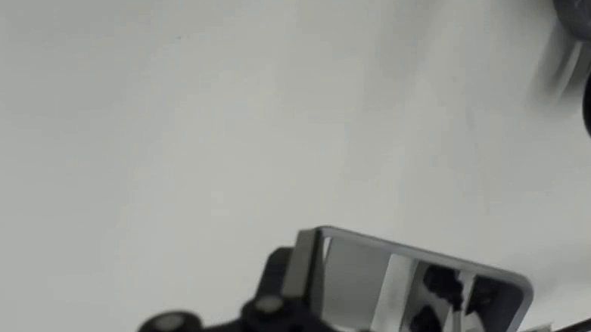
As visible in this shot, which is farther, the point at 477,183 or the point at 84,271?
the point at 84,271

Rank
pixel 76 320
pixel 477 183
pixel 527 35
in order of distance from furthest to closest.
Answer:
pixel 76 320, pixel 477 183, pixel 527 35

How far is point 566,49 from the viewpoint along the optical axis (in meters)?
0.293

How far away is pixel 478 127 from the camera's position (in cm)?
31.8

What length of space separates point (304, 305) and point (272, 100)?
221mm

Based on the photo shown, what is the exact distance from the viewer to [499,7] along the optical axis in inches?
11.42

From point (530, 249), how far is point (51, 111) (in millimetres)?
306

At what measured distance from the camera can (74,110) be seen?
0.345 meters

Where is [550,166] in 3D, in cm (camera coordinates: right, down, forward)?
(15.5, 0.0, 32.2)

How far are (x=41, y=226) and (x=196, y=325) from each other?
30.4 cm

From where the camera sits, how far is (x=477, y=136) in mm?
320

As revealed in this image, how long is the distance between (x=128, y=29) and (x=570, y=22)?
0.234 m

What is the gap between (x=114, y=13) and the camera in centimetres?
31.8

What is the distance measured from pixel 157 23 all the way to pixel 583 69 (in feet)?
0.777

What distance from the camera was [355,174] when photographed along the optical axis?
0.339m

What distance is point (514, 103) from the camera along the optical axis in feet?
1.015

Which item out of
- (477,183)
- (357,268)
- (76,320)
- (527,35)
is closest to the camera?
(527,35)

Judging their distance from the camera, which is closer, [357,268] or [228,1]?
[228,1]

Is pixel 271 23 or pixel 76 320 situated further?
pixel 76 320

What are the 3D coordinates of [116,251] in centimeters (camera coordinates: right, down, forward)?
(-11.6, 5.7, 38.1)

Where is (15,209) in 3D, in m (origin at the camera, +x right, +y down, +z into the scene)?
(-0.174, 0.028, 0.377)

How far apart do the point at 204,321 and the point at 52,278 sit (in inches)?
4.08

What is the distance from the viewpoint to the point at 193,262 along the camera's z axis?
1.242 feet
